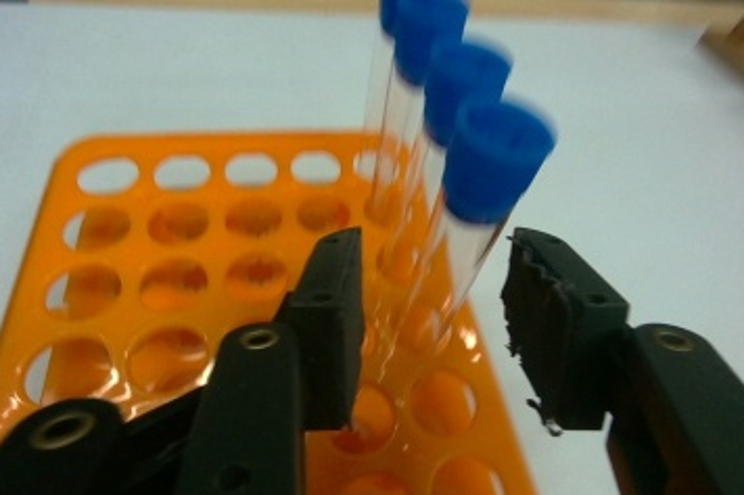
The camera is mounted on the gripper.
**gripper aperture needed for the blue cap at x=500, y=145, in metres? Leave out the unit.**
0.015

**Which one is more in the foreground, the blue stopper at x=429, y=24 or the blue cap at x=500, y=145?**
blue cap

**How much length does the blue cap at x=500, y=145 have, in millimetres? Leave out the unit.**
21

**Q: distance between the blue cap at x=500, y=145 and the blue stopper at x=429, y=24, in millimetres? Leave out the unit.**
39

